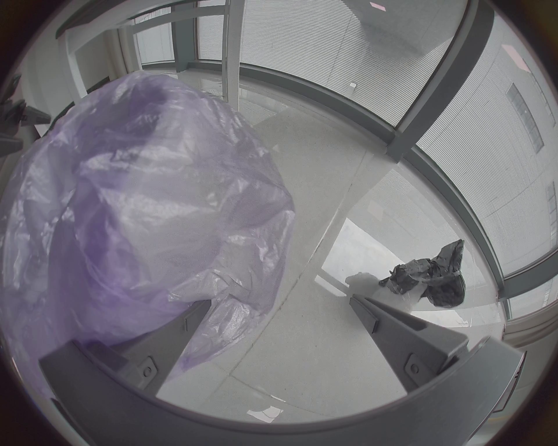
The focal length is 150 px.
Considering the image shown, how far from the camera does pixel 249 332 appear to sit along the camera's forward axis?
20.7 centimetres

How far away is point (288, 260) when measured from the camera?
0.267 m
